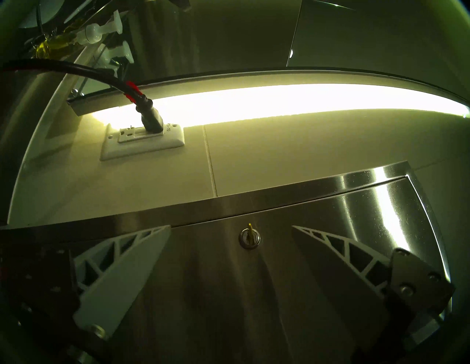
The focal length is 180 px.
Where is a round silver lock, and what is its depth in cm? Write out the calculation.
Pixel: (248, 238)
Opposite edges: (241, 246), (257, 231)
Size in pixels = sqrt((257 - 241)**2 + (246 - 231)**2) = 22 px
Actual size ~ 2.3 cm
Distance from the camera = focal length * actual size / size in pixels = 180 * 2.3 / 22 = 18.8 cm
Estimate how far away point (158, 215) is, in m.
0.194
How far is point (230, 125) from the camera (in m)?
0.265
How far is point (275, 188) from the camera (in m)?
0.212
